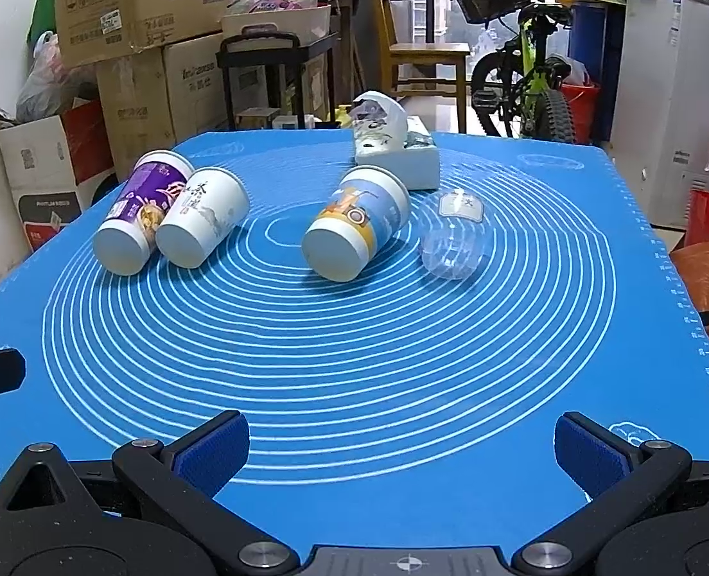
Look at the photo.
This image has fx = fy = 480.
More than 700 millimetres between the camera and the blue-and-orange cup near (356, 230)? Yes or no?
no
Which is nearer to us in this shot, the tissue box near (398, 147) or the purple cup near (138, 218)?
purple cup
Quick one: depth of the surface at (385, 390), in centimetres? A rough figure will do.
28
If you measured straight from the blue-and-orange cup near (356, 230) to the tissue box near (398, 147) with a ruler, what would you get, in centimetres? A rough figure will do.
18
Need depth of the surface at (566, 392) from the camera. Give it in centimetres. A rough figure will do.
26
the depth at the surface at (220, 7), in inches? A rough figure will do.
38
